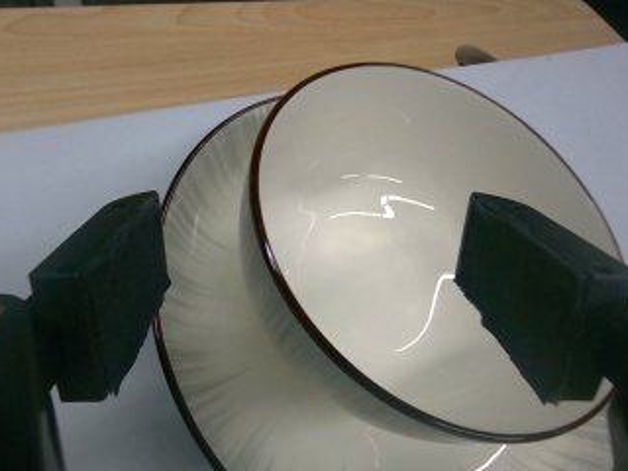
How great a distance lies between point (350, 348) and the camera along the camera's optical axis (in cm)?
16.5

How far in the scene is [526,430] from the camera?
3.67 inches

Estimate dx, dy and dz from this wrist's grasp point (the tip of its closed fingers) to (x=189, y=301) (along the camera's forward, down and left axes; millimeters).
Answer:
(25, 19, 43)

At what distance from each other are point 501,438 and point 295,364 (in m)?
0.049

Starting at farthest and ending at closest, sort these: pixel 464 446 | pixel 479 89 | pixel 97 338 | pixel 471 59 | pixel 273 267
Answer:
pixel 471 59
pixel 479 89
pixel 464 446
pixel 273 267
pixel 97 338

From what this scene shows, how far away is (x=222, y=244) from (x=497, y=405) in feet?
0.341

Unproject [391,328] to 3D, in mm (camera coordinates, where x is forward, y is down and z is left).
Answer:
(175, 38, -31)

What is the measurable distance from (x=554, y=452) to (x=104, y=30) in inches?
11.68

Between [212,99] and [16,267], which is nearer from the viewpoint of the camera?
[16,267]

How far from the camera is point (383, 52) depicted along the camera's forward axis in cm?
31.7

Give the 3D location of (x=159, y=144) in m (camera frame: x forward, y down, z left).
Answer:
(0.188, -0.041, 0.070)

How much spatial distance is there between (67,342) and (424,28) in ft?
1.194

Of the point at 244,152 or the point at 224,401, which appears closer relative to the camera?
the point at 224,401

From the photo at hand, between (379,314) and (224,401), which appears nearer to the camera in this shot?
(224,401)

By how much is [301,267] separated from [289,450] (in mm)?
66

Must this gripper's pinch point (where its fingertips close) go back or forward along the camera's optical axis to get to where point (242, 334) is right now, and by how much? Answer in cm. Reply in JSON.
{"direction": "forward", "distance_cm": 3.7}

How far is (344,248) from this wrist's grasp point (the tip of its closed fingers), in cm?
6.9

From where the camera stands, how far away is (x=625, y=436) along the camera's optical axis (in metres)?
0.071

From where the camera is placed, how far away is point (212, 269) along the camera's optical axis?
152mm

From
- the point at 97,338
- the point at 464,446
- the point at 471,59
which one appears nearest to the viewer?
the point at 97,338

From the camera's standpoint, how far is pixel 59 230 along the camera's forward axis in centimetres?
15.3

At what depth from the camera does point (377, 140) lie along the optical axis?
0.160 m

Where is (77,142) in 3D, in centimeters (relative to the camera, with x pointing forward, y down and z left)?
(17.3, -4.0, 10.0)

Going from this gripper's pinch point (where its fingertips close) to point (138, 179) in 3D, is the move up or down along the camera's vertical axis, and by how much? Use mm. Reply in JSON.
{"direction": "up", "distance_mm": 26}

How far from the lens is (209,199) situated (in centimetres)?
15.8

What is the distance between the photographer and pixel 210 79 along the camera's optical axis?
245 millimetres

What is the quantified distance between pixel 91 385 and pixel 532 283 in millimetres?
85
